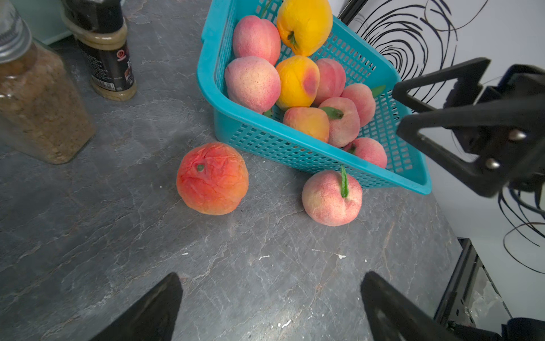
Compute the distance from the fingertips to the teal basket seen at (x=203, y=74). Tell me briefly. The fingertips are 14.8 centimeters from the teal basket.
Compute the distance from the fingertips to the green stem. Tell me briefly. The fingertips are 18.4 centimeters from the green stem.
Compute the distance from the fingertips to the red-orange peach. Tell me briefly. The fingertips are 10.3 centimeters from the red-orange peach.
